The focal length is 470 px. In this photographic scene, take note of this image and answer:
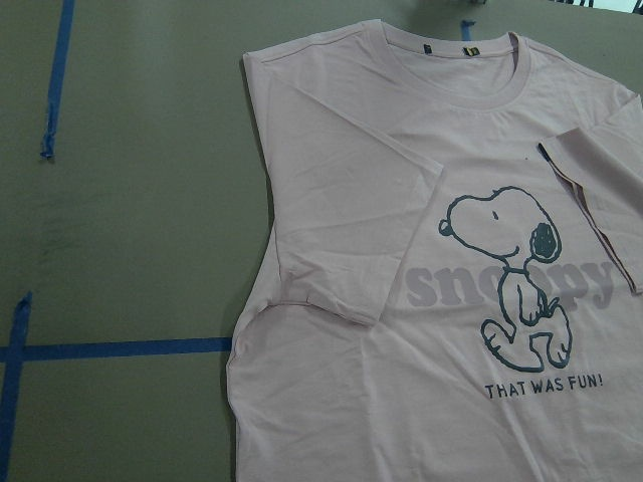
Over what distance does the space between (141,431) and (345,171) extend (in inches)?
10.16

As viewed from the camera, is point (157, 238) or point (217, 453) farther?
point (157, 238)

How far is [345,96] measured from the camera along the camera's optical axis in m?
0.45

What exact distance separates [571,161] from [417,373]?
0.28 m

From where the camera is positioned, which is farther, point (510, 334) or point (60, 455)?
point (510, 334)

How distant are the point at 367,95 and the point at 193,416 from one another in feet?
1.06

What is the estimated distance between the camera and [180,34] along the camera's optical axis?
17.01 inches

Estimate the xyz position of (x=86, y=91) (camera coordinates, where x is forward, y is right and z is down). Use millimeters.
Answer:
(390, -196, -127)

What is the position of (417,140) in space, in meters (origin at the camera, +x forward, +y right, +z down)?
(0.446, 0.091, -0.099)

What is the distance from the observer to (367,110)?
44.6cm

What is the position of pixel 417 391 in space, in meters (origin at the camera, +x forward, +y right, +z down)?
(0.355, 0.072, 0.112)

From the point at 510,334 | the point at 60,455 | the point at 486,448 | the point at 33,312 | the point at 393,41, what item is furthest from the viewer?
the point at 393,41

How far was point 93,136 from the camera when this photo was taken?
37.7cm

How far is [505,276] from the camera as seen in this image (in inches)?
16.13

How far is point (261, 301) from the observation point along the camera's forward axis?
1.158 ft

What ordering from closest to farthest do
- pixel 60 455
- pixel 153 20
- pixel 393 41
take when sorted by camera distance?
pixel 60 455 < pixel 153 20 < pixel 393 41

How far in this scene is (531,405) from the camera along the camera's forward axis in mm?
370

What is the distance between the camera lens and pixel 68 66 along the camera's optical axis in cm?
39.5

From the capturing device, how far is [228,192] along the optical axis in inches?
15.14

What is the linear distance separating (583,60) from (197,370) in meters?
0.54

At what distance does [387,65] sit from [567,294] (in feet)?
0.91

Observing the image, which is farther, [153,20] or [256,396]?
[153,20]

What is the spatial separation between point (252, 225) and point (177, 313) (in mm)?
91
